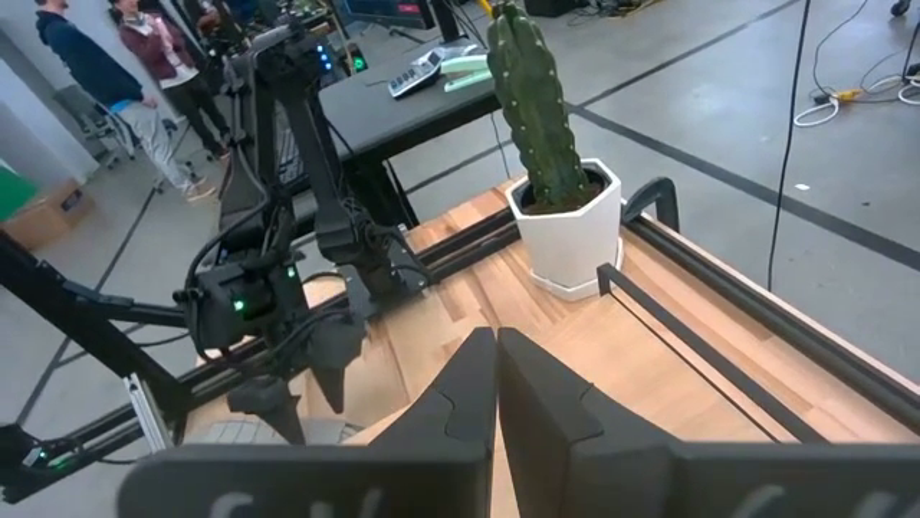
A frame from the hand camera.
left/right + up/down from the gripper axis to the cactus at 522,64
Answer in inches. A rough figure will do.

right by 2 inches, then up by 3 inches

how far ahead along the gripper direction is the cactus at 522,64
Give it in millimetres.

416 millimetres

